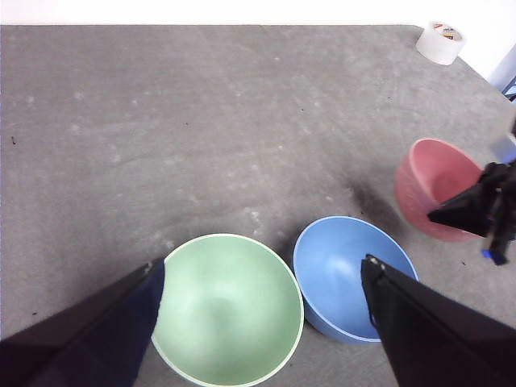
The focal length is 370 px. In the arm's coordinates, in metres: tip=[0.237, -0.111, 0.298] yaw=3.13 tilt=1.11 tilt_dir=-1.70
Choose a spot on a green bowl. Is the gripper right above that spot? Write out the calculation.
Green bowl: at (226, 310)
Spot straight below the gripper: below the picture
Offset right in the picture ~ 0.022 m
Offset up in the picture ~ 0.115 m
Picture right, in the arm's axes = (cos(yaw), sin(yaw)) = (cos(3.13), sin(3.13)) = (-1.000, 0.012)
Picture up, in the arm's axes = (-sin(yaw), cos(yaw)) = (-0.012, -1.000)
Move = offset right * picture right + offset up * picture up = 0.022 * (-1.000, 0.012) + 0.115 * (-0.012, -1.000) = (-0.023, -0.115) m
Target = tip + move = (0.237, -0.111) + (-0.023, -0.115) = (0.214, -0.226) m
Length of the move = sqrt((-0.023)**2 + (-0.115)**2) = 0.117 m
Lined up (within 0.02 m)? 0.117 >= 0.02, so no
